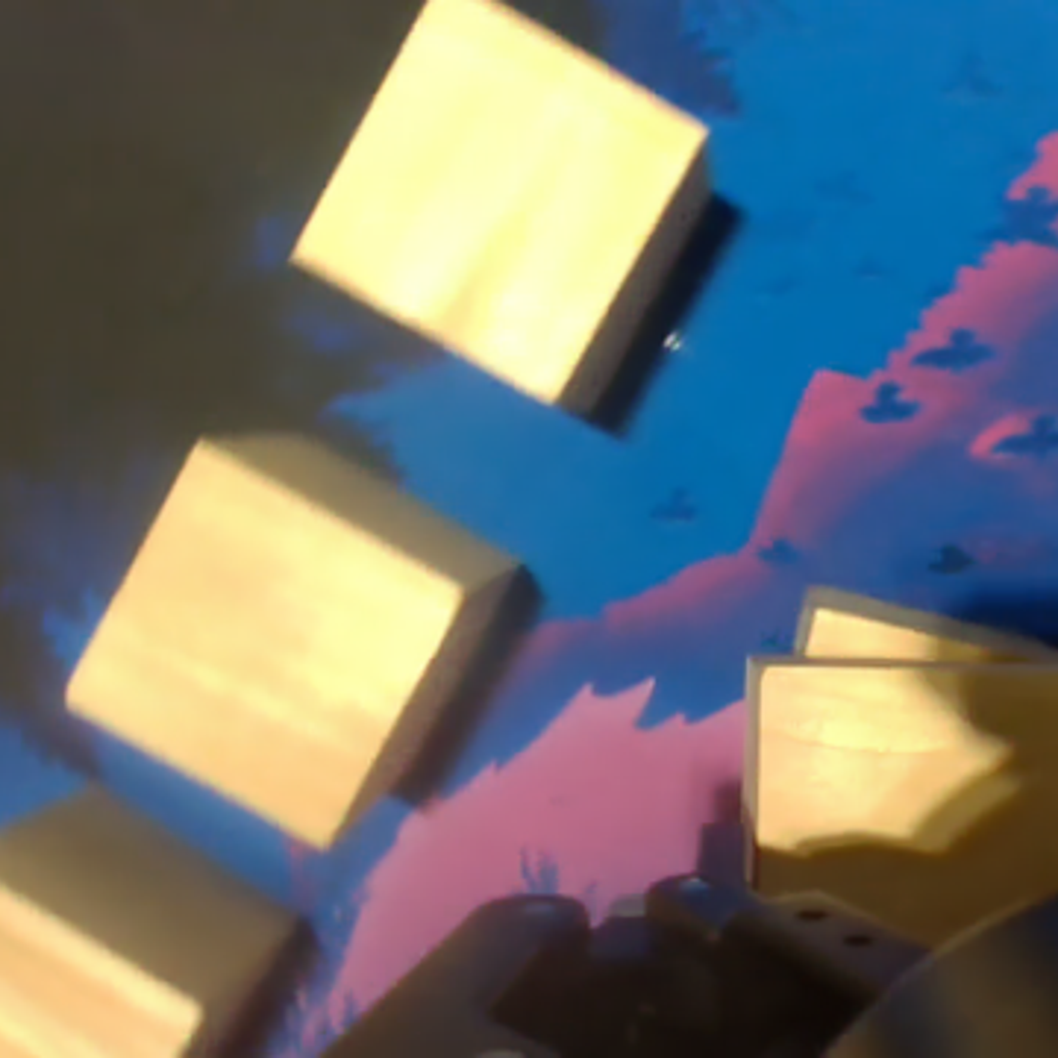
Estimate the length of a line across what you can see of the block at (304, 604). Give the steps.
Real span ≈ 7.4 cm
Endpoints: (205, 782), (375, 480)
Span in the image = √((375 − 205)² + (782 − 480)²) = 347 px
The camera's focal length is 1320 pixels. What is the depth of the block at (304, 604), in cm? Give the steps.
Distance = focal length × real span ÷ span in the image = 1320 × 7.4 ÷ 347 = 28.1 cm
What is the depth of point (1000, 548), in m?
0.316
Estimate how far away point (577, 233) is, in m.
0.258
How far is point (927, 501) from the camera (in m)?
0.315
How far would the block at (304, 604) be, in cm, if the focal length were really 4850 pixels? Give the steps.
Distance = focal length × real span ÷ span in the image = 4850 × 7.4 ÷ 347 = 103.4 cm
